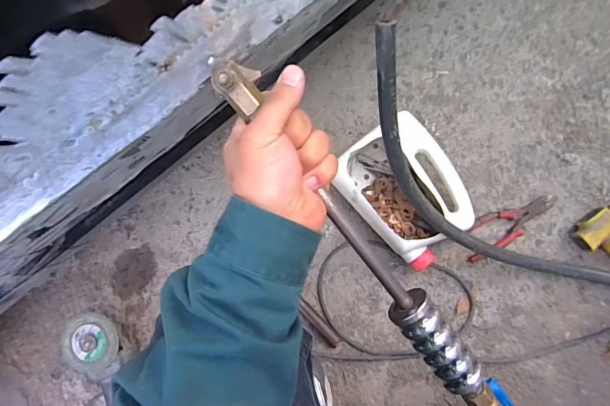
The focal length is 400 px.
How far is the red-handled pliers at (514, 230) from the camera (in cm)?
68.7
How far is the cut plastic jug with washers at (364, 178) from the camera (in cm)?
68.4
